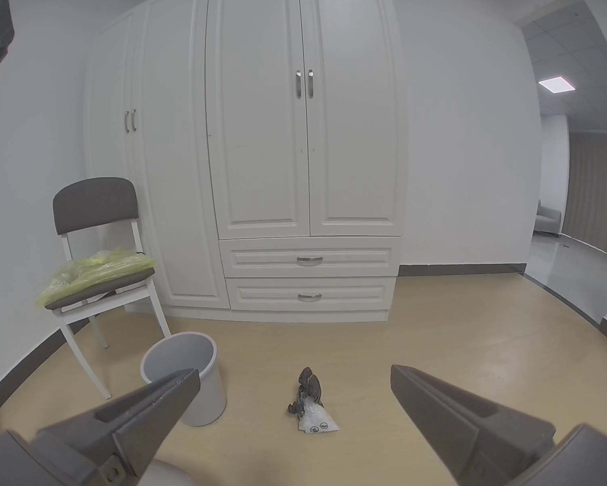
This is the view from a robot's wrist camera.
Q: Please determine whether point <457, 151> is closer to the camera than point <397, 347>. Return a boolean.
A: false
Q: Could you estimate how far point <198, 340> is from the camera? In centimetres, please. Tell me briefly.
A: Looks like 56.9 centimeters.
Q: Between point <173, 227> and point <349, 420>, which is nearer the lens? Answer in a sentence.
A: That's point <349, 420>.
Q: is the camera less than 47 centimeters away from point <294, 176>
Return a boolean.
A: false
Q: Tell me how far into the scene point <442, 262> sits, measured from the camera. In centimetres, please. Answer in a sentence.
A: Point <442, 262> sits about 147.8 centimeters away.
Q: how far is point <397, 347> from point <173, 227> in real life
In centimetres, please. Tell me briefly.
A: ~114.2 centimeters
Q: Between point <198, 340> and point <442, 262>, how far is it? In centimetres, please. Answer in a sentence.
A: They're about 170.5 centimeters apart.
